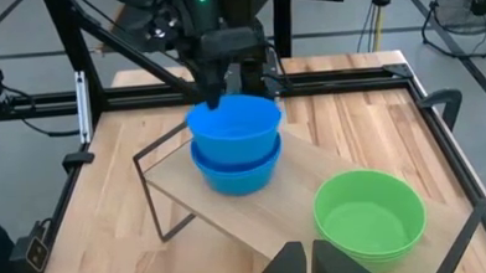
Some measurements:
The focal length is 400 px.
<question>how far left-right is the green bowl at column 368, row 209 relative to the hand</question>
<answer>10.5cm to the right.</answer>
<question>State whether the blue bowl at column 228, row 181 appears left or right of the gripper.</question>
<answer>Left.</answer>
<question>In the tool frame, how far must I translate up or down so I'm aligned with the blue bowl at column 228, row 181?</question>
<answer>11.4cm down.</answer>
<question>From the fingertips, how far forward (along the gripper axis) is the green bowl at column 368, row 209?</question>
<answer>Approximately 34.6cm.</answer>
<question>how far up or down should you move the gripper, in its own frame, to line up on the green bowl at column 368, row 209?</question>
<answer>13.6cm down.</answer>
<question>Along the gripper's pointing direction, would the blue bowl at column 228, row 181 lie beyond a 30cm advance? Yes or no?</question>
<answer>Yes.</answer>
